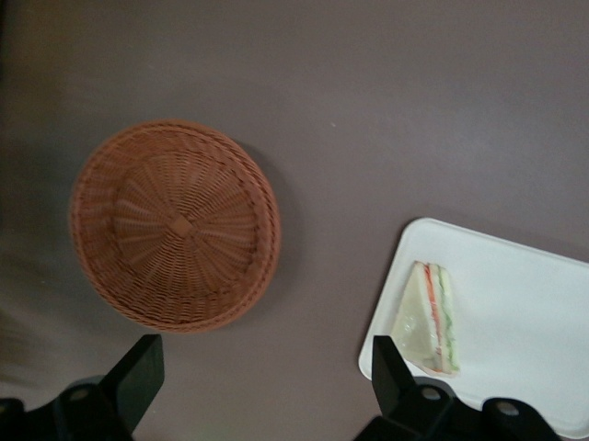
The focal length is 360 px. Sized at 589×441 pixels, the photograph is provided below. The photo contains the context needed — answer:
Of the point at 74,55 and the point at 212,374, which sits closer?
the point at 74,55

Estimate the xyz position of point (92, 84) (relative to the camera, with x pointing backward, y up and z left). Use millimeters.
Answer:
(-504, 200, 291)

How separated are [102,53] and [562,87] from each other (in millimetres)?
622

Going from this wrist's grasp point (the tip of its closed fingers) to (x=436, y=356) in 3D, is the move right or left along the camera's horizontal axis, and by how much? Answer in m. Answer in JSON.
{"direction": "right", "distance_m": 0.182}

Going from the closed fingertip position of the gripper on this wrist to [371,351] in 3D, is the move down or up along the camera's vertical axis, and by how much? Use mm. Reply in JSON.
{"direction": "down", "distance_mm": 140}

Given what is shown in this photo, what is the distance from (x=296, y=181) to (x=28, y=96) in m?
0.41

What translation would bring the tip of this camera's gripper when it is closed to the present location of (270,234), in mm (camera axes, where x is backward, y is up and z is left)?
(-300, 40, 23)

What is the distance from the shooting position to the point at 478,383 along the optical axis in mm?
545

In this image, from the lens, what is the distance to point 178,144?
486mm

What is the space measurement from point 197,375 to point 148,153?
35.7cm

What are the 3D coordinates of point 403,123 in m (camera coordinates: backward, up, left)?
(-0.485, 0.139, -0.145)

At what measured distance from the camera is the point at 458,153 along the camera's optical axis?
1.597 ft

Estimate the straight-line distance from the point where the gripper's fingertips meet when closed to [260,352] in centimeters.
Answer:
42.8

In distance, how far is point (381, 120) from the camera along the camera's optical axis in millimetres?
486

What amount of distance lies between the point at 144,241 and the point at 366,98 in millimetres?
377

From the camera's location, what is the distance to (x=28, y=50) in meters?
0.50

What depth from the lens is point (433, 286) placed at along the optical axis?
0.49 meters

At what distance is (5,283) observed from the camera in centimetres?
57.2

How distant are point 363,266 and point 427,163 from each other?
0.563ft

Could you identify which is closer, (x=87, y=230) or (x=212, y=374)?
(x=87, y=230)

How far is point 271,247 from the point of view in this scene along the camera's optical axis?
0.47 metres

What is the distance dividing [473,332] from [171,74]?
0.57 meters

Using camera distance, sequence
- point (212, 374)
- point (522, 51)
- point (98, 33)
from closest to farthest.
point (522, 51) < point (98, 33) < point (212, 374)

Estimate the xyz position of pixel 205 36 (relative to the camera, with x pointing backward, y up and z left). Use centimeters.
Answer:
(-48.2, 25.7, 12.4)

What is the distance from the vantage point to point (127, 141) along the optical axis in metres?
0.47

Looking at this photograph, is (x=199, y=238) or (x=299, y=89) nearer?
(x=299, y=89)

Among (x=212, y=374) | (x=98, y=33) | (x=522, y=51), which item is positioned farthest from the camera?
(x=212, y=374)
